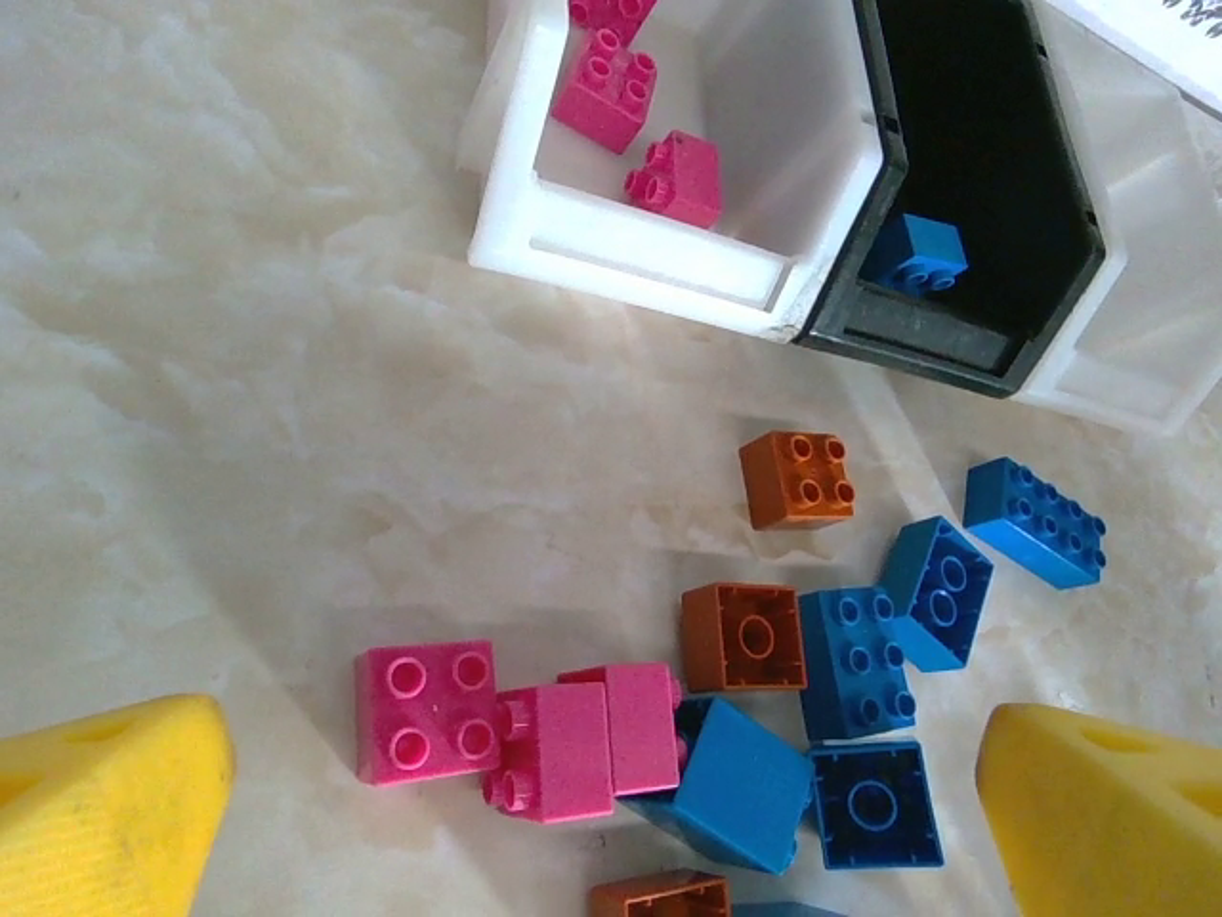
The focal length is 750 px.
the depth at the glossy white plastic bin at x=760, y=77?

11.7 inches

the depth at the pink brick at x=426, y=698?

7.2 inches

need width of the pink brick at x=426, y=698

1.3 inches

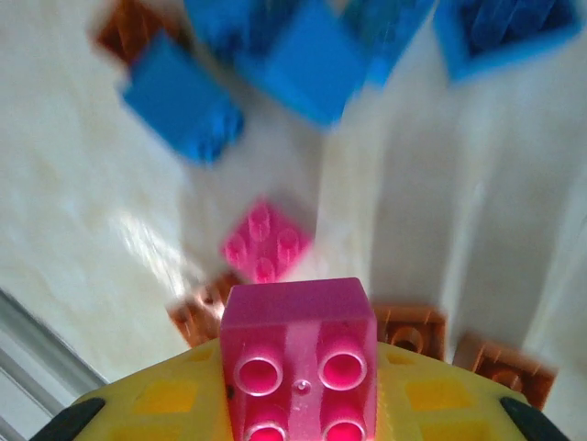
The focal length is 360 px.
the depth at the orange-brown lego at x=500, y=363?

5.9 inches

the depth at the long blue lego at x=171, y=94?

5.7 inches

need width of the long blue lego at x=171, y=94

1.2 inches

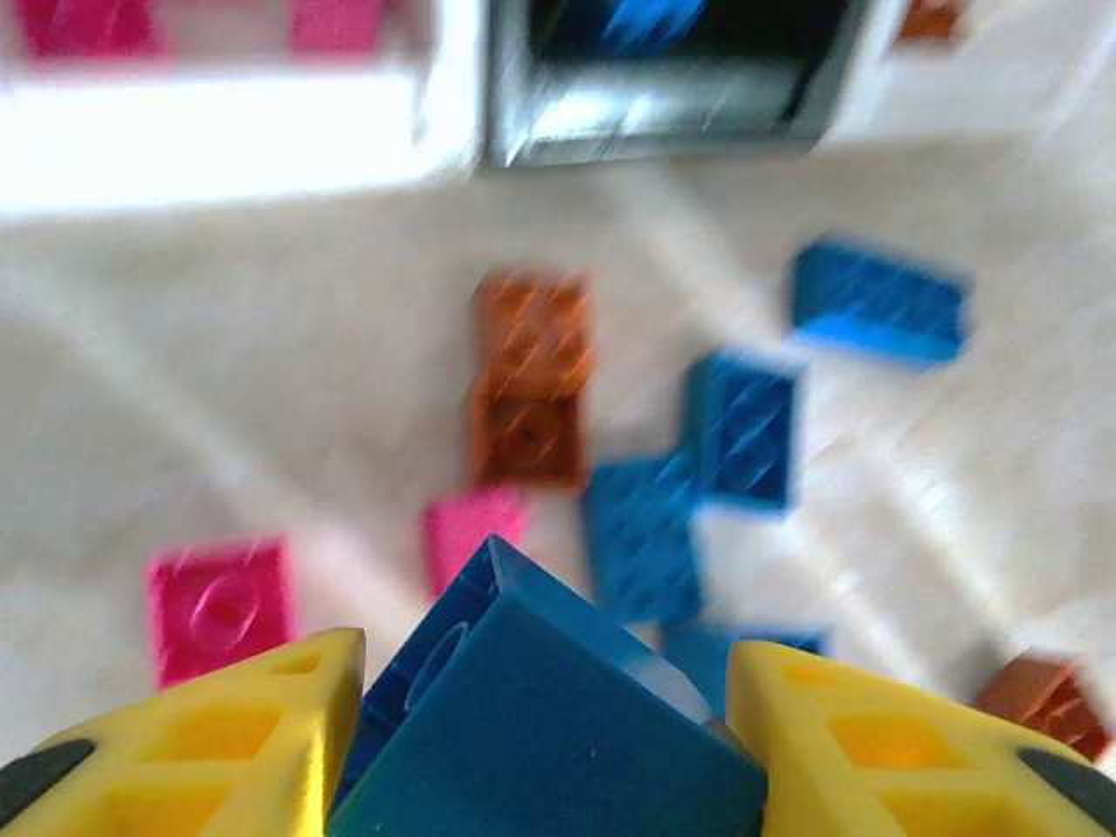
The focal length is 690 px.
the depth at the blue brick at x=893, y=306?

9.4 inches

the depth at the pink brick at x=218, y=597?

6.4 inches

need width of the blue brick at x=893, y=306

1.4 inches

